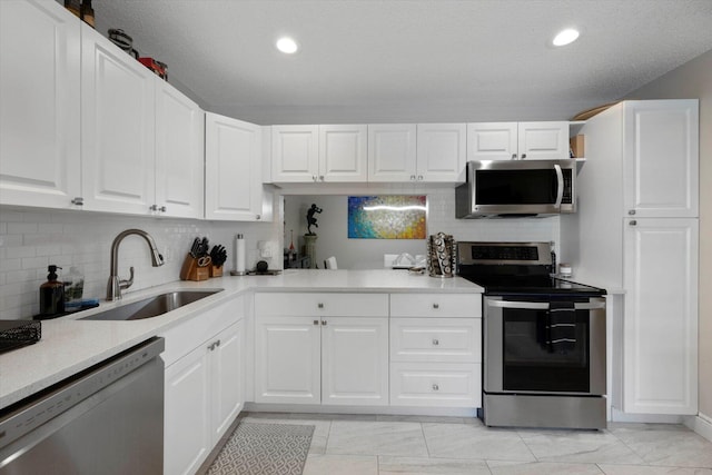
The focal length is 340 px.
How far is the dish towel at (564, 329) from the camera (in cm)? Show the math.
Endpoints: (561, 301), (562, 350)
Actual span ≈ 31.2 cm
Span in pixels = √((562 - 561)² + (350 - 301)²) = 49 px
Distance from the camera = focal length · actual span / span in pixels = 340 · 31.2 / 49 = 216.5 cm
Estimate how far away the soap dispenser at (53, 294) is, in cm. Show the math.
Endpoints: (52, 264), (52, 316)
Actual span ≈ 22.3 cm
Span in pixels = 316 - 264 = 52 px
Distance from the camera = focal length · actual span / span in pixels = 340 · 22.3 / 52 = 145.8 cm
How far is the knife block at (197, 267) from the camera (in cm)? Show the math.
Endpoints: (181, 266), (210, 266)
Actual span ≈ 21.4 cm
Span in pixels = 210 - 181 = 29 px
Distance from the camera = focal length · actual span / span in pixels = 340 · 21.4 / 29 = 250.9 cm
